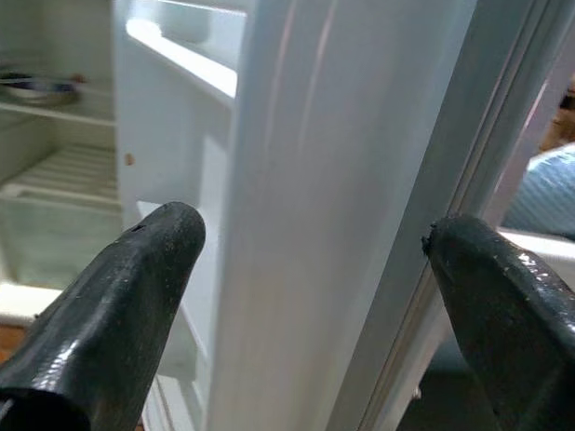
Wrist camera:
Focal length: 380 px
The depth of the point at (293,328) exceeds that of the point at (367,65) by 2.3 in.
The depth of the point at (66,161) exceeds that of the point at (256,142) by 28.3 in.
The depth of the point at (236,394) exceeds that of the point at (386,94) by 2.5 in.
